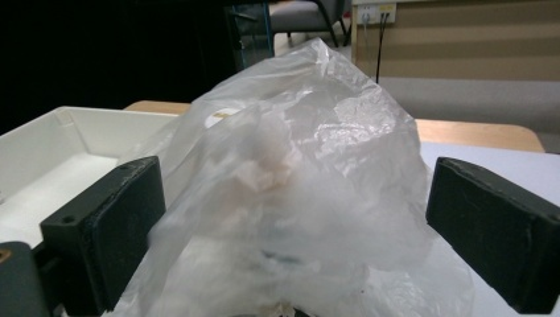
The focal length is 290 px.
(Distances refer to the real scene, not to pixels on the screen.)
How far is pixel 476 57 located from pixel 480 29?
0.115 metres

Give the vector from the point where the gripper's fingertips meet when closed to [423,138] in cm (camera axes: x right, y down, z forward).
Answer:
(20.7, -4.0, 31.4)

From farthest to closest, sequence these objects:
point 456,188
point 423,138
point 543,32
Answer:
1. point 543,32
2. point 423,138
3. point 456,188

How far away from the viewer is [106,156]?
47.3cm

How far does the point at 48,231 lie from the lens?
0.060 m

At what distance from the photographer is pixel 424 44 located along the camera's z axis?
1.302 meters

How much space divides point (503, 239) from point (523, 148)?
41.4 centimetres

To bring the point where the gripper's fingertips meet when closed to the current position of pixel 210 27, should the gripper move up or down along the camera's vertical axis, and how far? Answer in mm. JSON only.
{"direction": "up", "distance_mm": 654}

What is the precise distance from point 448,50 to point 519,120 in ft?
2.298

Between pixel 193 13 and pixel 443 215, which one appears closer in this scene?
pixel 443 215

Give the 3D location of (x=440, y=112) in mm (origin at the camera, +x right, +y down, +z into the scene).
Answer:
(996, -284, 1755)

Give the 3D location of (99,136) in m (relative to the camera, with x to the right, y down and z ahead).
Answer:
(-0.286, -0.036, 0.455)

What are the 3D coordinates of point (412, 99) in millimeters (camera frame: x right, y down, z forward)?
(908, -402, 1933)

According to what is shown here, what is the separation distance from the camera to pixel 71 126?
457 millimetres

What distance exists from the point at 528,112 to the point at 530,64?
22.31 inches

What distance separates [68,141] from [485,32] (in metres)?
1.513

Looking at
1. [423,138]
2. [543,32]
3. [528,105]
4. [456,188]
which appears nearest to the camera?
[456,188]

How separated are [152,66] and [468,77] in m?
1.467

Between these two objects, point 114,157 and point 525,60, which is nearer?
point 114,157

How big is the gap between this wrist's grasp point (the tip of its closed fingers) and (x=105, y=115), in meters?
0.418

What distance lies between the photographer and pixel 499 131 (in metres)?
0.417

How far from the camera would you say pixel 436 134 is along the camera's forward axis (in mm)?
431

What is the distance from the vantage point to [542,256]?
0.059m

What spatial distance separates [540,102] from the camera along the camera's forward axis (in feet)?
5.535

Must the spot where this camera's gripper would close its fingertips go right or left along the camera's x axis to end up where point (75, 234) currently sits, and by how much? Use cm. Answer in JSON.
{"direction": "left", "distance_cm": 5.1}

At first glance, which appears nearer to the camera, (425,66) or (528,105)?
(425,66)

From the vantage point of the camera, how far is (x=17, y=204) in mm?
391
